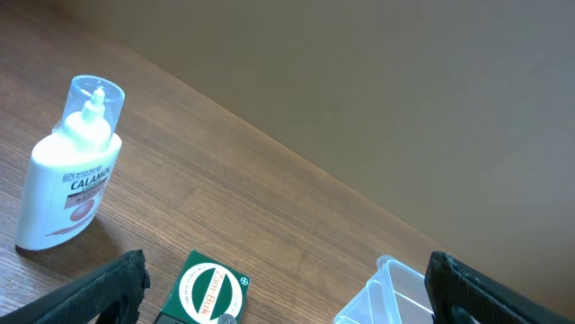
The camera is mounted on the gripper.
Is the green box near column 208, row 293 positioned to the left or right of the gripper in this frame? left
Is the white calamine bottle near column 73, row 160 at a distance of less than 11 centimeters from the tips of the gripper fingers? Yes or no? no
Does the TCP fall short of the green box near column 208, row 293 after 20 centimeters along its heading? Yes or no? no
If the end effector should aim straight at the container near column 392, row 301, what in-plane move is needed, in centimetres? right: 8.7 centimeters and down: 13.8 centimeters
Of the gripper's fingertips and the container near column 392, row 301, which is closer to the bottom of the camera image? the container near column 392, row 301
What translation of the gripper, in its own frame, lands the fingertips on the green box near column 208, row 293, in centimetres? left: 6.4 centimeters, down: 12.8 centimeters and forward: 9.5 centimeters
